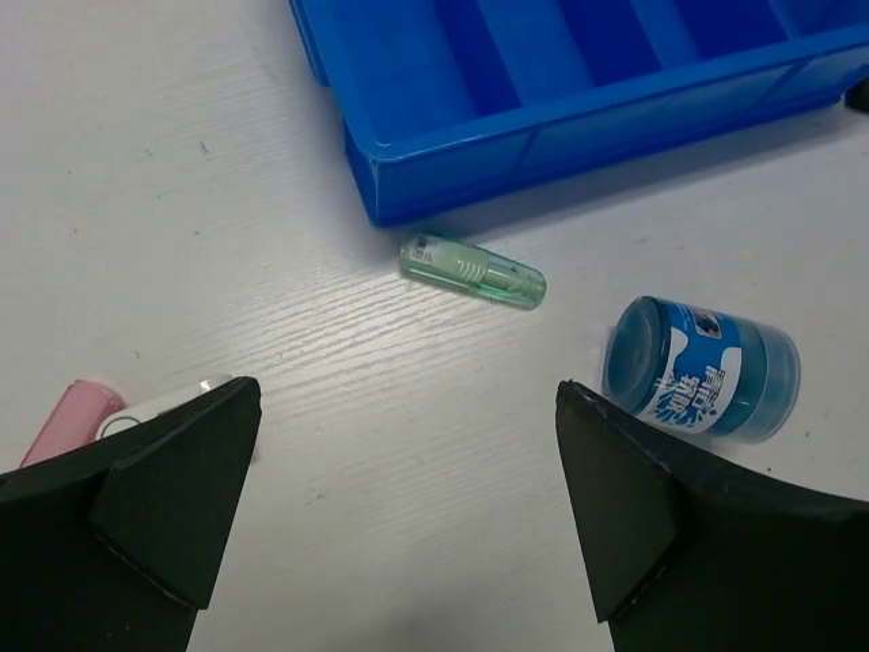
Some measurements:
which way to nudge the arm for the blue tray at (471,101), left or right right
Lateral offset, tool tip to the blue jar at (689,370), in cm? 12.6 to the right
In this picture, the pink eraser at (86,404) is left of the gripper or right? left
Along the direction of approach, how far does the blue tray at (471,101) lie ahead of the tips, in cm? 23.3
